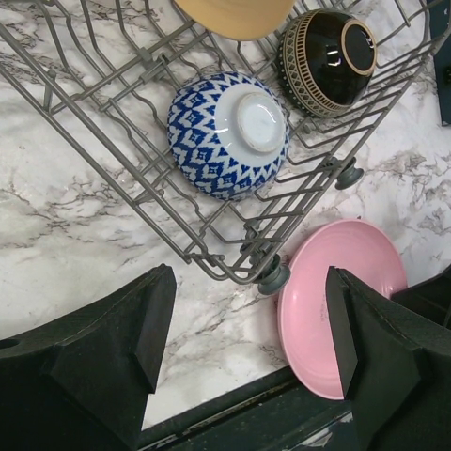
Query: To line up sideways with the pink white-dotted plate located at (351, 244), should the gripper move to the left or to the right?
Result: Right
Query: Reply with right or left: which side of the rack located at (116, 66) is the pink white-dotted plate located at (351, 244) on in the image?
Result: Right
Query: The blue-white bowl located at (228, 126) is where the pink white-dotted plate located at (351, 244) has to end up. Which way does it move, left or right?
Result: Left
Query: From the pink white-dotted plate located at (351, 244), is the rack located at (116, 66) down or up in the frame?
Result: Up
